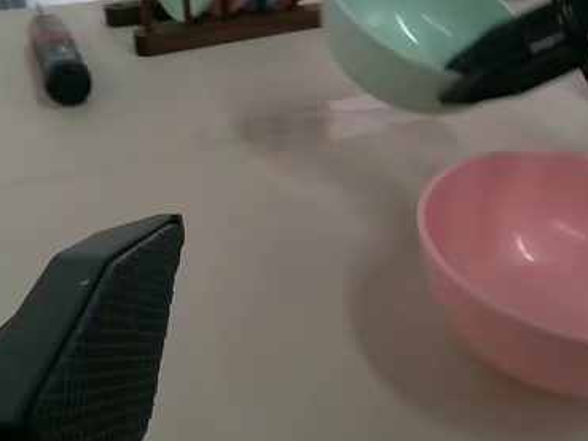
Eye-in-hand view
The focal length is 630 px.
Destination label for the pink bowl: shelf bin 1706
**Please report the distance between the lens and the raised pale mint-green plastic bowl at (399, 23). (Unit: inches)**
16.0

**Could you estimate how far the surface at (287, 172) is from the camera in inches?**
15.7

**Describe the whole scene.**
A black gripper holds a pale mint-green bowl above a light beige surface, next to a pink bowl. Another black finger is visible at the lower left. In the background are a dark wooden rack and a dark cylindrical object with a reddish section.

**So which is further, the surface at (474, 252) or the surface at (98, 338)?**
surface at (474, 252)

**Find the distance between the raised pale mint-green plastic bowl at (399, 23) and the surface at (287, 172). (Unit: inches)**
4.9

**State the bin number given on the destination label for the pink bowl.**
1706

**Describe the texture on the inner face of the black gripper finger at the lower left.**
fine ridged grid

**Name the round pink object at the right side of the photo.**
a bowl

